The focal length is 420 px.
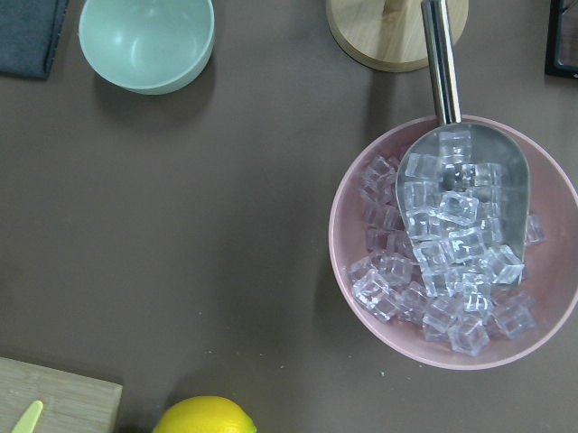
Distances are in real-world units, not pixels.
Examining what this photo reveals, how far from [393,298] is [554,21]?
347 mm

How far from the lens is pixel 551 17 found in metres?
0.44

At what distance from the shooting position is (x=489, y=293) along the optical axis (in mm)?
331

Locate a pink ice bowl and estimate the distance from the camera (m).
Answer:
(379,241), 0.397 m

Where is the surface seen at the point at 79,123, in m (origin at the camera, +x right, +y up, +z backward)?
(-0.231, 0.101, -0.457)

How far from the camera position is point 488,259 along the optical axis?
33.2cm

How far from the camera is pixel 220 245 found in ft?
1.42

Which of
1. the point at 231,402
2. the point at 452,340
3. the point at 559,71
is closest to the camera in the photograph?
the point at 452,340

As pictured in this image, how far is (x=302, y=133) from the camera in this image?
1.455 feet

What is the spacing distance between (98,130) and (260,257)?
0.23 m

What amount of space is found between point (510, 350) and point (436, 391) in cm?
10.8

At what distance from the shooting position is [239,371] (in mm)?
416

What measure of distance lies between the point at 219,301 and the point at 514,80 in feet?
1.26

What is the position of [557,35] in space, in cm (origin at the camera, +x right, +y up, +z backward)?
(28.0, 18.8, -43.5)

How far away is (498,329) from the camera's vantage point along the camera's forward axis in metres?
0.34

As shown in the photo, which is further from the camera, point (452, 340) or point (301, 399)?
point (301, 399)

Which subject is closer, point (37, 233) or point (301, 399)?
point (301, 399)

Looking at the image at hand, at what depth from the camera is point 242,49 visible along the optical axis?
0.46 metres
